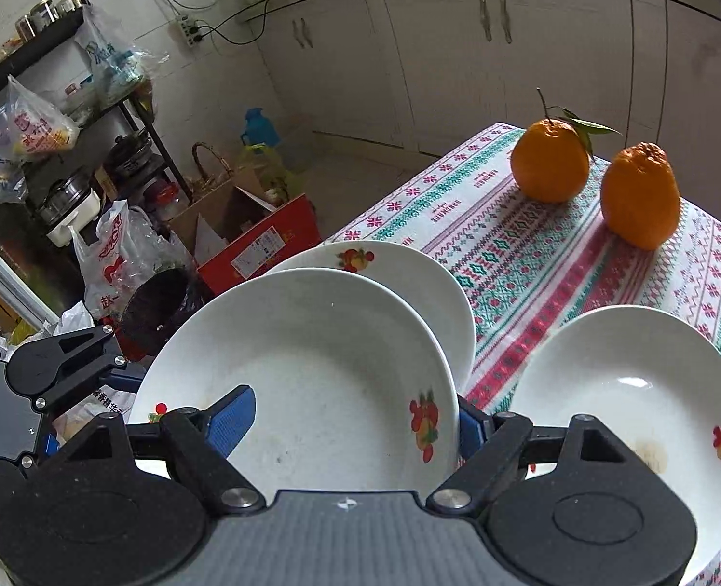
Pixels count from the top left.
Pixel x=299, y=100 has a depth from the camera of 157 cm.
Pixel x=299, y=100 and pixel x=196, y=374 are 172 cm apart.
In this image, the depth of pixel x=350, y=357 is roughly 16 cm.
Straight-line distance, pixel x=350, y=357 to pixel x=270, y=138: 159 cm.
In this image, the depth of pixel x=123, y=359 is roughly 19 cm.
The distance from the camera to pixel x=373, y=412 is 15 cm.
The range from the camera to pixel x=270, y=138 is 151 cm.
